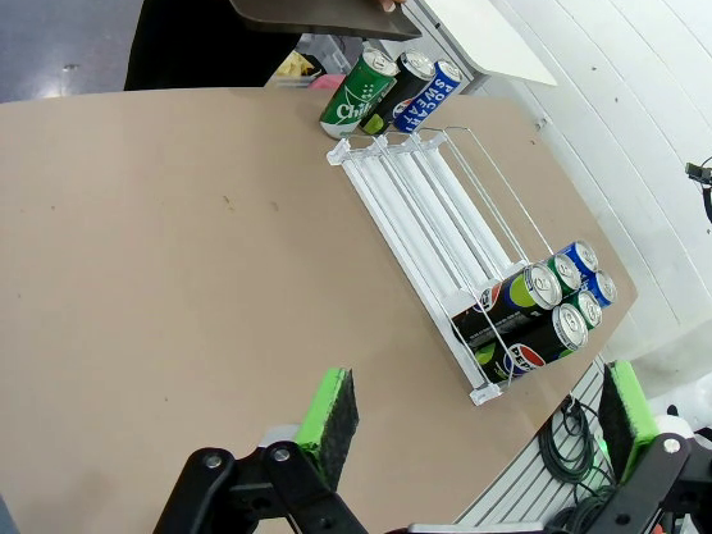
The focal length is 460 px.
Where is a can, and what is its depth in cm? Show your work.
Pixel: (372, 78)
Edges: (342, 84), (371, 105)
Size in pixels = sqrt((371 - 342)**2 + (105 - 84)**2) = 36 px
Actual size ~ 4.7 cm
Distance = focal length * actual size / size in pixels = 460 * 4.7 / 36 = 60.1 cm
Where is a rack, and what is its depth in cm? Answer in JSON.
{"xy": [445, 229], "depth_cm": 67.3}
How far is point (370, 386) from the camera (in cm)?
47.2
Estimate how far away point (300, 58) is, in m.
1.977
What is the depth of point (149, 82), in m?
0.952
